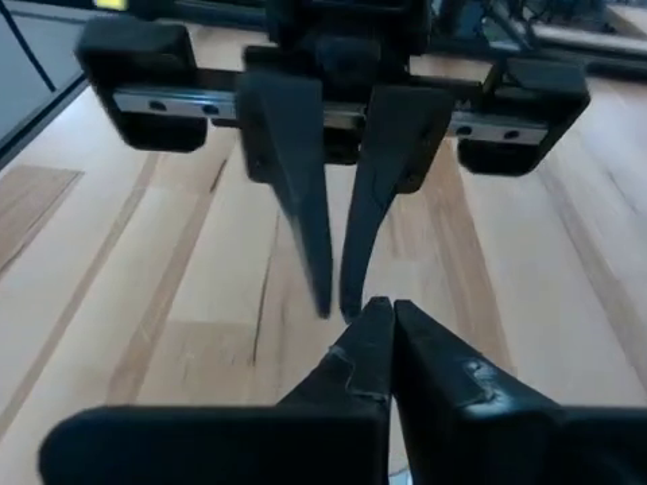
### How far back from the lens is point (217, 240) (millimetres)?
Maybe 266mm.

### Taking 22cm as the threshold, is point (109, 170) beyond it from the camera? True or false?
true

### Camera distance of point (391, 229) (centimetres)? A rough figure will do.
Point (391, 229) sits about 29cm away.

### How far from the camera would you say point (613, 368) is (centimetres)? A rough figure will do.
Maybe 22cm.

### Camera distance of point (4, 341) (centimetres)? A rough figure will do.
Close to 21cm.

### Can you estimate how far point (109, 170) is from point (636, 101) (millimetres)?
My estimate is 557mm.

